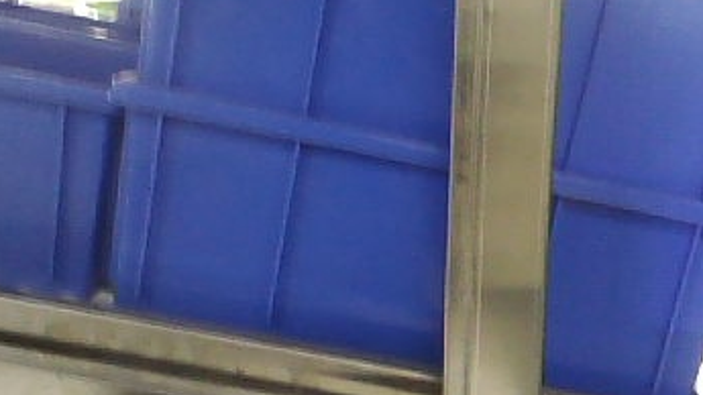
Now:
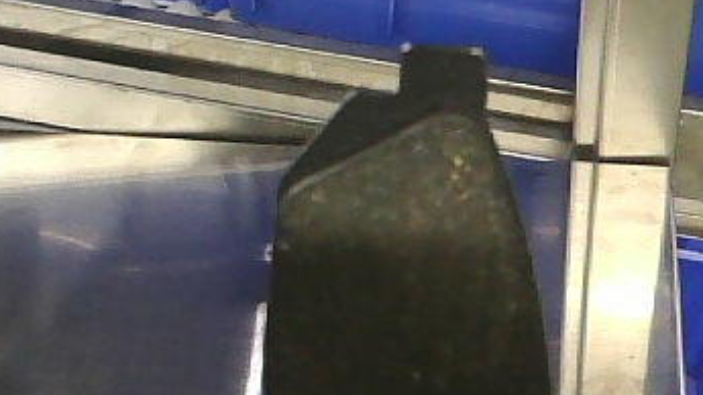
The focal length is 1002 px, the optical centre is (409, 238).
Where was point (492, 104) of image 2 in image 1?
[364, 391]
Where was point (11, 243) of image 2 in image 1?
out of view
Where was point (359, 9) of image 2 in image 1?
[240, 301]
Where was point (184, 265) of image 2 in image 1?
out of view
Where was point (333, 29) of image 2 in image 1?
[213, 320]
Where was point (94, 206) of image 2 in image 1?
out of view
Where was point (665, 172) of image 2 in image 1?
out of view
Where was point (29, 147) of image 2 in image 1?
out of view
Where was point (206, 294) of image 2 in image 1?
out of view
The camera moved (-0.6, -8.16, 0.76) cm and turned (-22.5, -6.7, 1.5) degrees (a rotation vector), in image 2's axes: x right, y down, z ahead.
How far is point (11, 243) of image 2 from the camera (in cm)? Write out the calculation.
Same point in image 1: out of view, so can't triangulate
Depth ≈ 58.2 cm
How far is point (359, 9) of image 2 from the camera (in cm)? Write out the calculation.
Same point in image 1: (240, 301)
Lens distortion: small
Corrected for the turn = (240, 301) rotated by (22.5, 6.7, -1.5) degrees = (351, -101)
Disparity in y = -101 - 9 = -110 px
Pixels from centre = -101 - 238 = -339 px
Depth = (focal length · move down - pixels from centre · move ahead) / disparity = (1002 · (-8.16) - (-339) · 0.76) / (-110) = (-8176.32 - (-257.64)) / (-110) = -7918.68 / (-110) = 72.0 cm
